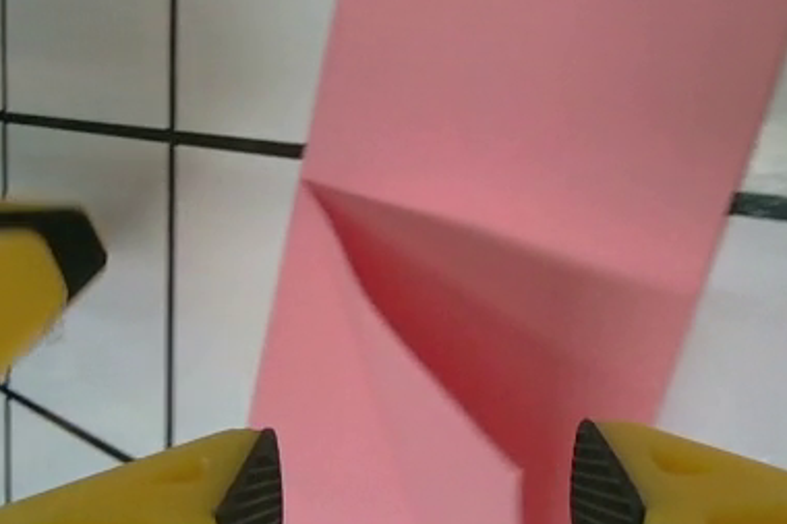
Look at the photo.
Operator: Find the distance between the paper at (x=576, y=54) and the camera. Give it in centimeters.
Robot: Around 14.7 cm
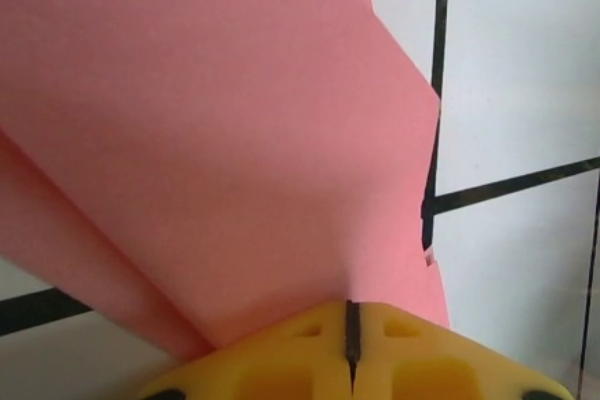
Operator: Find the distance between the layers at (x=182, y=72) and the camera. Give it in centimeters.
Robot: Around 6.9 cm
